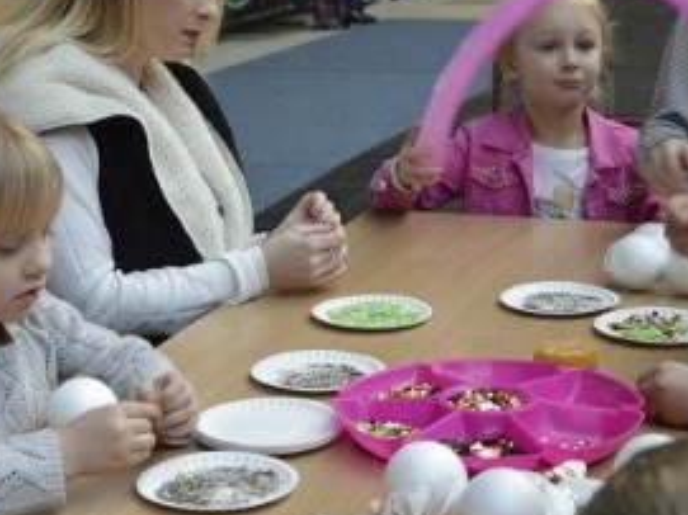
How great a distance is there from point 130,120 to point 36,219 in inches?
28.3

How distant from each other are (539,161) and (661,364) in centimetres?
117

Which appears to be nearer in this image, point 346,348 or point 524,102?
point 346,348

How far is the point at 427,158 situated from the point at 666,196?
1.45 feet

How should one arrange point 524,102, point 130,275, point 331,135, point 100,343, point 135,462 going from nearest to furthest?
point 135,462 < point 100,343 < point 130,275 < point 524,102 < point 331,135

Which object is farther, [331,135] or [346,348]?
[331,135]

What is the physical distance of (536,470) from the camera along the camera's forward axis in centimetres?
178

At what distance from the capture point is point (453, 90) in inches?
80.4

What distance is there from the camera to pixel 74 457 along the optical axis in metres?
1.75

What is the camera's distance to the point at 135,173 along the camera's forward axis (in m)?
2.69

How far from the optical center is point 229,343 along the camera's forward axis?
2.33m

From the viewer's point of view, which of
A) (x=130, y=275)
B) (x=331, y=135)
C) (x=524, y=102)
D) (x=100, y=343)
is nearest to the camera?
(x=100, y=343)

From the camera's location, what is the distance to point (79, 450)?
69.1 inches

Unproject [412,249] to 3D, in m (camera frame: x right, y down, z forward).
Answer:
(0.13, -0.01, 2.85)

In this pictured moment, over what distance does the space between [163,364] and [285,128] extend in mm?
5437

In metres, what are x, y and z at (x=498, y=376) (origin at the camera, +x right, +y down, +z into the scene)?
(0.21, 0.16, 2.10)

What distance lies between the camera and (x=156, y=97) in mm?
2857

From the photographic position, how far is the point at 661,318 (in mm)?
2375

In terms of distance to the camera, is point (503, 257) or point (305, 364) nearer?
point (305, 364)

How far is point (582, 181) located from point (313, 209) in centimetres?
78

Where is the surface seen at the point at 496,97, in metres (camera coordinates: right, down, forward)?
(0.33, -0.35, 3.37)

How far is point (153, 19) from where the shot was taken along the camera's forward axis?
2.70 metres

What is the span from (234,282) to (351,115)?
17.6 feet
